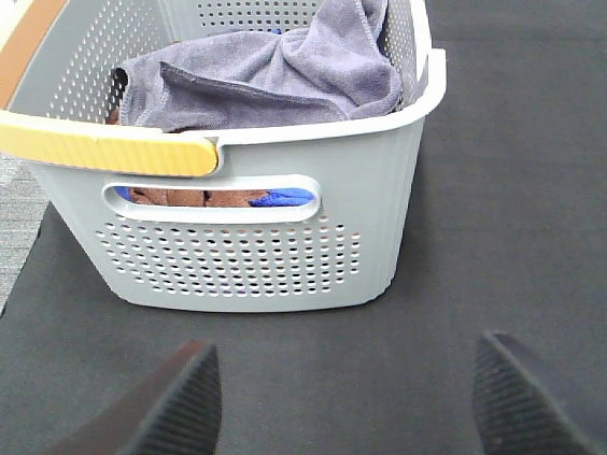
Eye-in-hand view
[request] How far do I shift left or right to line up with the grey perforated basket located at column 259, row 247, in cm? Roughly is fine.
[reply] 5 cm left.
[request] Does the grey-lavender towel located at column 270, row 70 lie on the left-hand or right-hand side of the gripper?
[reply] Left.
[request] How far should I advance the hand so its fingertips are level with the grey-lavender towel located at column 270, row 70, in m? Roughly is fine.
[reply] 0.42 m.
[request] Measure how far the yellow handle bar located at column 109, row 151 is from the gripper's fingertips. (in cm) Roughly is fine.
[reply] 20 cm.
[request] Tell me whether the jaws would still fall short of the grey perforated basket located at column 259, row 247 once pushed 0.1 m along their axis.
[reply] Yes.
